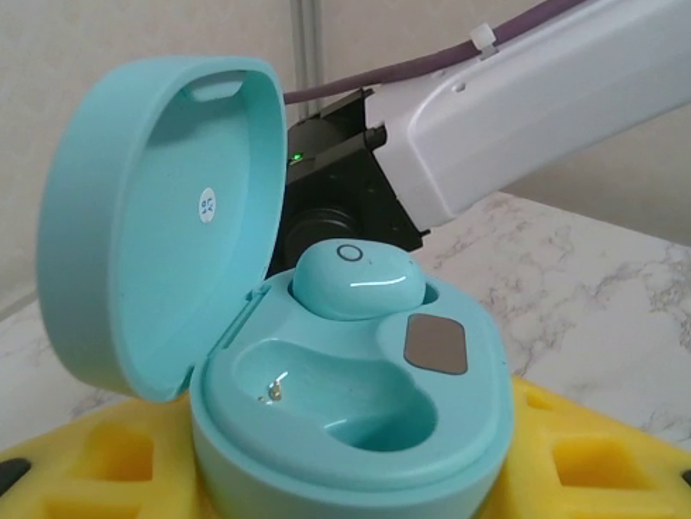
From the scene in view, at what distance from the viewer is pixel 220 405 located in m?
0.070

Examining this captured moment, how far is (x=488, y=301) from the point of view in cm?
59.2

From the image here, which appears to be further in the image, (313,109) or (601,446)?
(313,109)

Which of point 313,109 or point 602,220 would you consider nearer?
point 602,220

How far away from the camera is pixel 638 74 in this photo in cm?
21.1

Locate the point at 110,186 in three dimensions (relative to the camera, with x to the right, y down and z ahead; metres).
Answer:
(-0.026, -0.008, 0.061)

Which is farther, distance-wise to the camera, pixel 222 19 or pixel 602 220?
pixel 602 220

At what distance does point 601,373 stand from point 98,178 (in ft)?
1.759

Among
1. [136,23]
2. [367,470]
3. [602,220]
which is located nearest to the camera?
[367,470]

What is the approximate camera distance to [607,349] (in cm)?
53.6

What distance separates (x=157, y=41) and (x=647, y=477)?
0.710 m

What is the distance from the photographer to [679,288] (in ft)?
1.977

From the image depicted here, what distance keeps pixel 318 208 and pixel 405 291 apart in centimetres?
15.0

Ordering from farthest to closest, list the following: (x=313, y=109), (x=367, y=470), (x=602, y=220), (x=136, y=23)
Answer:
(x=313, y=109)
(x=602, y=220)
(x=136, y=23)
(x=367, y=470)

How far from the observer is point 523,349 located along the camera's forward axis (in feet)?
1.766

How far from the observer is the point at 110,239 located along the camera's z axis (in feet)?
0.199

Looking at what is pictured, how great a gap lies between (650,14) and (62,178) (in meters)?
0.215

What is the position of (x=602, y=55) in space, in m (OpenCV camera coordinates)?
(0.099, -0.078, 0.208)

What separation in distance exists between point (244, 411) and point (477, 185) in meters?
0.192

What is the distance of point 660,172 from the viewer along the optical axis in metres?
0.704

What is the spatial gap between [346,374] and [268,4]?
0.827 m

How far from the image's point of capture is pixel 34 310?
588 mm

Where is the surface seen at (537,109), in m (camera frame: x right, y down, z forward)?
(0.078, -0.061, 0.221)
